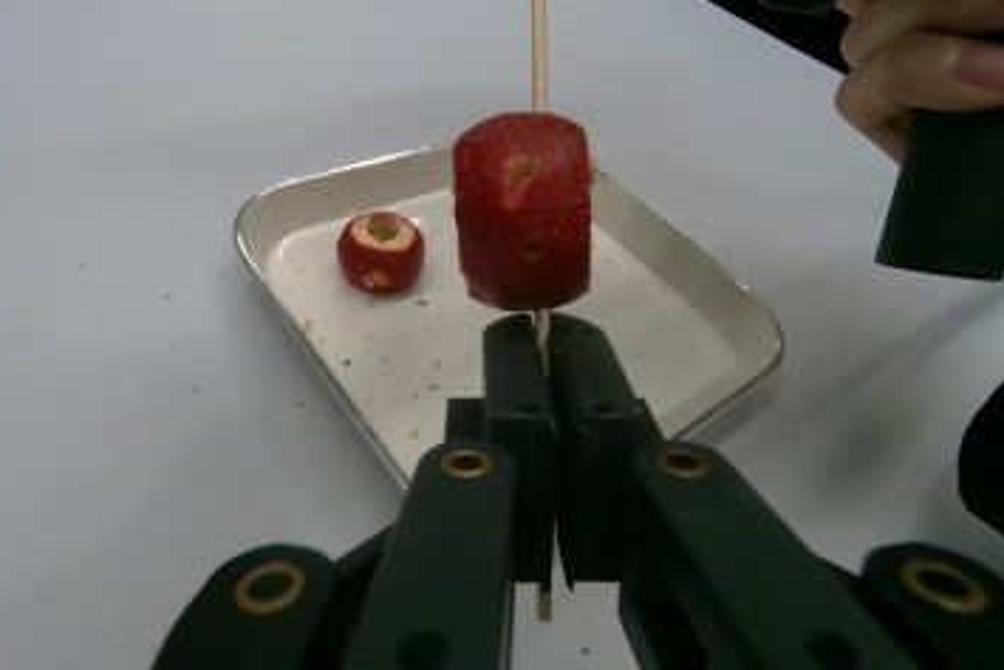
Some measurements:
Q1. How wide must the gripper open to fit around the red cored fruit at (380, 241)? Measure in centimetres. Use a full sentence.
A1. The breadth of the red cored fruit at (380, 241) is about 3 cm.

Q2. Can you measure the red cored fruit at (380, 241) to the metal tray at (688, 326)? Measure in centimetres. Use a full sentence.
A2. Taking depth into account, the red cored fruit at (380, 241) and the metal tray at (688, 326) are 12 cm apart.

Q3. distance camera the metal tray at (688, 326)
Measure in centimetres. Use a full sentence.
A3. Measured from the camera, the metal tray at (688, 326) is 23 cm away.

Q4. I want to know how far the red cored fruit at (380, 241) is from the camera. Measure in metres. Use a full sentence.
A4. The red cored fruit at (380, 241) is at a depth of 0.20 m.

